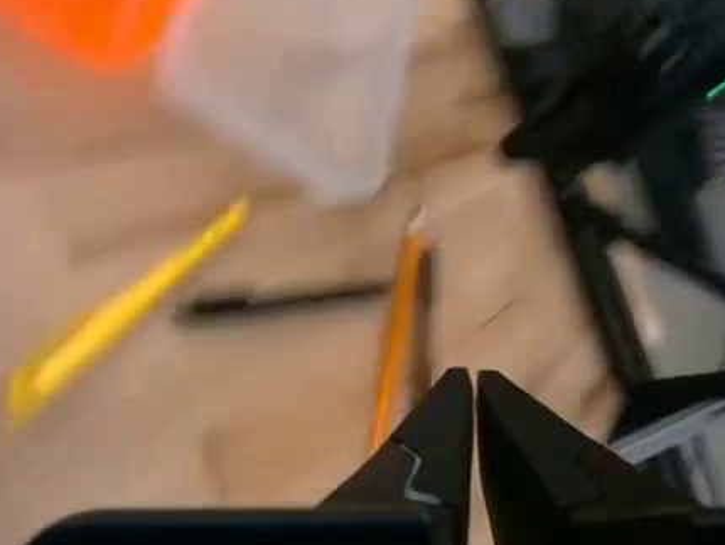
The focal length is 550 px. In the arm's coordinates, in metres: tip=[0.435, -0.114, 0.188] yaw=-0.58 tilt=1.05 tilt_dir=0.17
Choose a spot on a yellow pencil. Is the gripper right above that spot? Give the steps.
Yellow pencil: at (59, 361)
Going straight down, the gripper lands at: (79, 424)
Gap right in the picture ≈ -0.013 m
Gap up in the picture ≈ 0.024 m
Picture right, in the arm's axes = (cos(yaw), sin(yaw)) = (cos(-0.58), sin(-0.58)) = (0.836, -0.548)
Picture up, in the arm's axes = (-sin(yaw), cos(yaw)) = (0.548, 0.836)
Move = gap right × picture right + gap up × picture up = -0.013 × (0.836, -0.548) + 0.024 × (0.548, 0.836) = (0.002, 0.027) m
Target = tip + move = (0.435, -0.114) + (0.002, 0.027) = (0.437, -0.087) m
Distance to move = √(0.002² + 0.027²) = 0.027 m
Lined up (within 0.02 m)? 0.027 ≥ 0.02, so no
